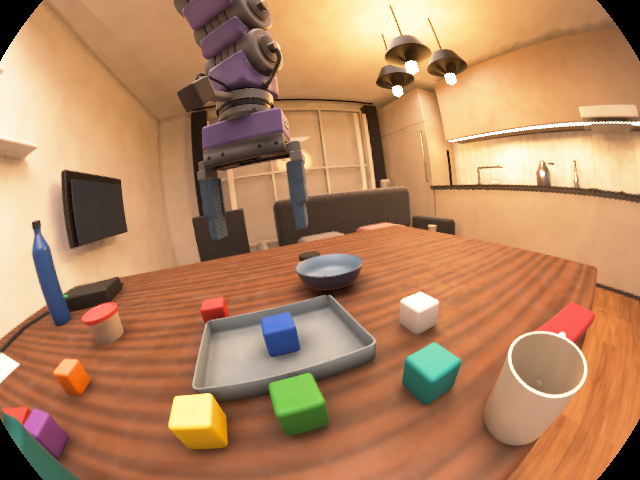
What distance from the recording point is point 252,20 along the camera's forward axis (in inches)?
6.08

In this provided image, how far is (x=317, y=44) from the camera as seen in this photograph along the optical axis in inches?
70.39

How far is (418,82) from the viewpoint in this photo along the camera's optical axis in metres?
2.731

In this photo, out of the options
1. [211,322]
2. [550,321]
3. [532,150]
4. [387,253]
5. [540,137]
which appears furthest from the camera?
[532,150]

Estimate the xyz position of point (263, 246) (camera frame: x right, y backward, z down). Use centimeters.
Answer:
(-59.8, -228.7, 6.9)

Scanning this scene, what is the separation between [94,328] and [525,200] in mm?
3082

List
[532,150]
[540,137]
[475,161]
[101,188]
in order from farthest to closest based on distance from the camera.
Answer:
1. [475,161]
2. [532,150]
3. [540,137]
4. [101,188]

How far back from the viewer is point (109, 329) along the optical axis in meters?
0.263

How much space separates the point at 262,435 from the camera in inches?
5.74

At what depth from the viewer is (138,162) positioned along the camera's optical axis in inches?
83.12

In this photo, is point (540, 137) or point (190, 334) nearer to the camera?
point (190, 334)

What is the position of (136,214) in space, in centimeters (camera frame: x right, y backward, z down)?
(-225.5, -204.8, -31.3)

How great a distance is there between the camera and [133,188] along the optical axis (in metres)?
1.989

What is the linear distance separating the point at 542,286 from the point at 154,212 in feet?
12.370

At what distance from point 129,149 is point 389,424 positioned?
3205 mm

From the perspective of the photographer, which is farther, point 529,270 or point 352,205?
point 352,205

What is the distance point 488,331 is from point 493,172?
134.12 inches

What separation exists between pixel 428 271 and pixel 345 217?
2.280m

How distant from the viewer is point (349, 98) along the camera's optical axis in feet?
11.415

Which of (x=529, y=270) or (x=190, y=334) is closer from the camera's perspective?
(x=190, y=334)

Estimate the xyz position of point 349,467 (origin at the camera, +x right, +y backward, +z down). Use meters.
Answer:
(0.024, -0.109, 0.183)

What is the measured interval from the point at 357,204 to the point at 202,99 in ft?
8.869

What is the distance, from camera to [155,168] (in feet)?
8.915
